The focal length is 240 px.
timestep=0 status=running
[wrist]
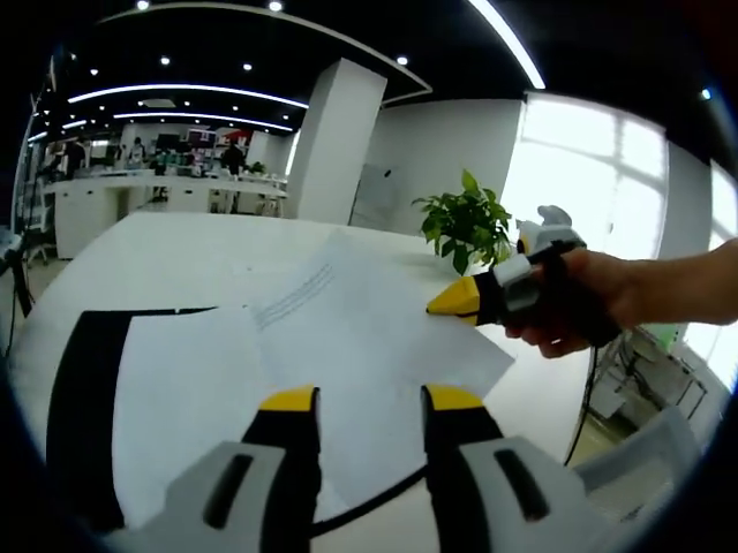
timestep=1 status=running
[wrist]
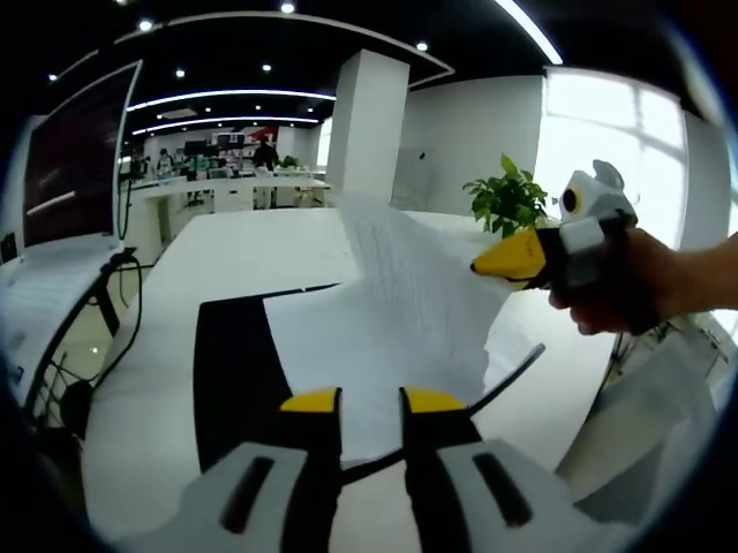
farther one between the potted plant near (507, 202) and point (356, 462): the potted plant near (507, 202)
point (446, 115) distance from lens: 9.3ft
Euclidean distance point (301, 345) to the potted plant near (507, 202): 3.0ft
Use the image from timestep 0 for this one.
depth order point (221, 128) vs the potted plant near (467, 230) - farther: point (221, 128)
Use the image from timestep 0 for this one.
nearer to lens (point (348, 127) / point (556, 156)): point (556, 156)
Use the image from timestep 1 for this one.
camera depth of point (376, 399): 0.7ft
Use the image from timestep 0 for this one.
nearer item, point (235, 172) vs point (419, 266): point (419, 266)
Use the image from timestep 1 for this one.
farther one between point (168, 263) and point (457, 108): point (457, 108)
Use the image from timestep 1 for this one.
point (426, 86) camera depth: 10.0ft
